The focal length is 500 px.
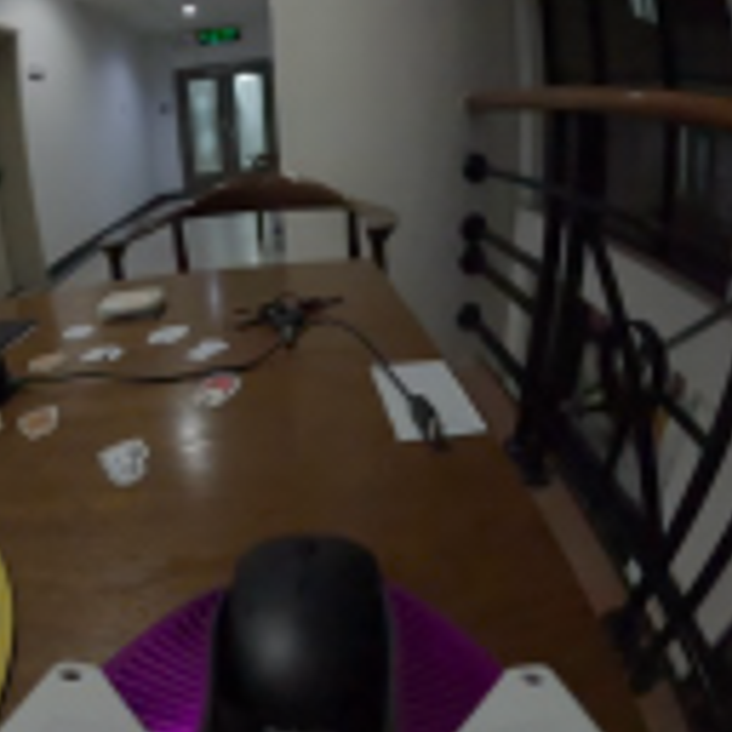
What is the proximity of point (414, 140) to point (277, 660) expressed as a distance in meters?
1.445

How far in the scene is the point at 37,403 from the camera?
0.335 metres

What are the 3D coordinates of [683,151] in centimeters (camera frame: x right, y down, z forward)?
(277.0, -189.0, 329.6)

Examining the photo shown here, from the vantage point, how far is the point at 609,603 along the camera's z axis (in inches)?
34.65

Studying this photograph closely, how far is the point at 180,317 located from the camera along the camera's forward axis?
0.490m

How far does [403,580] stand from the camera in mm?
207

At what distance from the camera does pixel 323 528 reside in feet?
0.769

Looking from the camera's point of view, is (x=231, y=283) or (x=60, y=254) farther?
(x=60, y=254)

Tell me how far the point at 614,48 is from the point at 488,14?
4257mm

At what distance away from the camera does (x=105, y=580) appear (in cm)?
19.3

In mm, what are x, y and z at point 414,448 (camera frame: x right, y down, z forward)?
(30, 49, 297)

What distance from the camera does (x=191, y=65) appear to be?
223.39 inches

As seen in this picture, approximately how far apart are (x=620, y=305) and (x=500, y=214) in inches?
33.77

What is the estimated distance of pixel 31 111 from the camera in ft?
9.079

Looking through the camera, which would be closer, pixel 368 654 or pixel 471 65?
pixel 368 654

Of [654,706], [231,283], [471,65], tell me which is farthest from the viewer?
[471,65]

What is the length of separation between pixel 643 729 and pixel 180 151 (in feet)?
24.116

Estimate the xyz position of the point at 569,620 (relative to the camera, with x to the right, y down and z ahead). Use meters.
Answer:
(0.092, 0.106, 0.184)

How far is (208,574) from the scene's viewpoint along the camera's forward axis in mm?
204

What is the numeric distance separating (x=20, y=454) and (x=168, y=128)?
7109 mm

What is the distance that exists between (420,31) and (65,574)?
1.494 meters

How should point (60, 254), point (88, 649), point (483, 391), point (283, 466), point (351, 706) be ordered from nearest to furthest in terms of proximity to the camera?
1. point (351, 706)
2. point (88, 649)
3. point (283, 466)
4. point (483, 391)
5. point (60, 254)

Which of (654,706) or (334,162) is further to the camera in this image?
(334,162)
